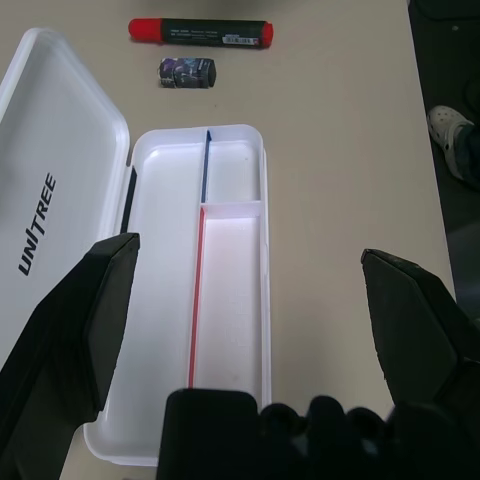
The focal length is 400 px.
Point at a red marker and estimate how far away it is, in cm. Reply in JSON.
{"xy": [247, 34], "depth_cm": 30.8}
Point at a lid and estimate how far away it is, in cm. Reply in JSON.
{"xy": [40, 190], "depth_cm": 19.0}
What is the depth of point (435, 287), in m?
0.090
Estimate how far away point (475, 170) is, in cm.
108.7
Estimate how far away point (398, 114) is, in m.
0.261
